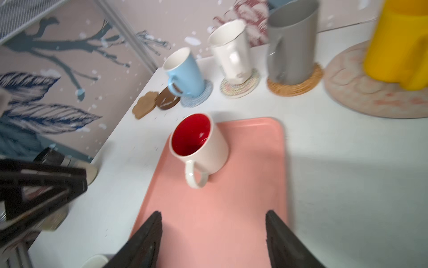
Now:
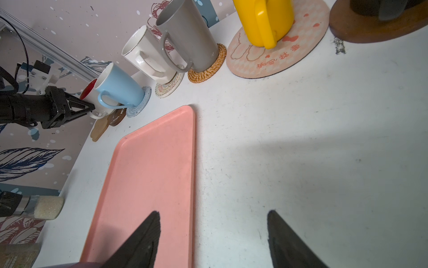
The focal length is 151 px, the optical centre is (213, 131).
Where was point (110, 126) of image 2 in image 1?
[157, 108]
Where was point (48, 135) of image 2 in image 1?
[91, 99]
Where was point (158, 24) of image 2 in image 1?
[270, 26]
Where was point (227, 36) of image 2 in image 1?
[323, 54]
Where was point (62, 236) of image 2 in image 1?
[97, 209]
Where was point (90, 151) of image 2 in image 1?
[132, 127]
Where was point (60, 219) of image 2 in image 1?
[94, 189]
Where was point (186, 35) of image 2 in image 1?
[299, 46]
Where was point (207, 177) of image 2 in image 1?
[302, 211]
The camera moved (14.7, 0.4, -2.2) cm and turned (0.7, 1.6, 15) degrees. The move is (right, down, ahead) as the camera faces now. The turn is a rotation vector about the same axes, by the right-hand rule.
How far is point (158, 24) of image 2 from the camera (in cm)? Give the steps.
In image 1: (270, 26)
Lens distortion: small, but non-square pixels can throw off triangulation
Depth ≈ 28.5 cm
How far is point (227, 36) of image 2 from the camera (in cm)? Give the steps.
In image 1: (323, 54)
Lens distortion: small, but non-square pixels can throw off triangulation
Depth ≈ 35.9 cm
